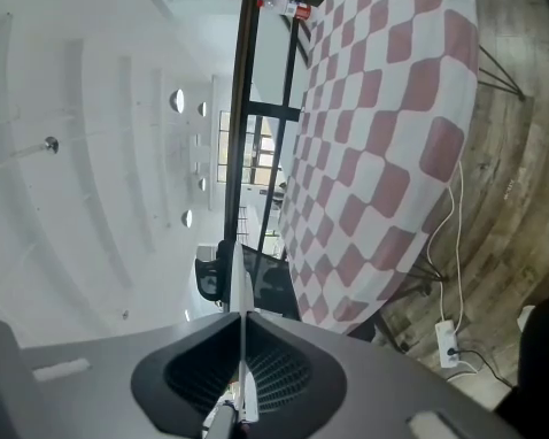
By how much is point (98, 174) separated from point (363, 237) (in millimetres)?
4246

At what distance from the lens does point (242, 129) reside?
0.767 metres

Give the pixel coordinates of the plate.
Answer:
(241, 277)

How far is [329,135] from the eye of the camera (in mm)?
502

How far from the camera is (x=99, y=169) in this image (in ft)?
7.783

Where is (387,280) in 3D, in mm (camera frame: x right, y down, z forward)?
(241, 124, 331)

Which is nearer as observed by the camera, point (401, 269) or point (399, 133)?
point (399, 133)

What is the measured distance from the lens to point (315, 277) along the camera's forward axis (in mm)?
527

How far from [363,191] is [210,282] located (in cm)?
98.4

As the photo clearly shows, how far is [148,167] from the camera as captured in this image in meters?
3.924

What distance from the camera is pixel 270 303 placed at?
1.089m

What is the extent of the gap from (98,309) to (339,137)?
424.5 cm

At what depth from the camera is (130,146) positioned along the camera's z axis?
314.2 cm

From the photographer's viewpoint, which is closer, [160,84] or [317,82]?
[317,82]

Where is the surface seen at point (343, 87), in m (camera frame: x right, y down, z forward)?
(0.199, -0.357, 0.412)

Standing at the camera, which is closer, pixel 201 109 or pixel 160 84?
pixel 160 84

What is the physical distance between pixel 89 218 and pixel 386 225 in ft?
13.708

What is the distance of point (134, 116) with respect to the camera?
298.2 cm
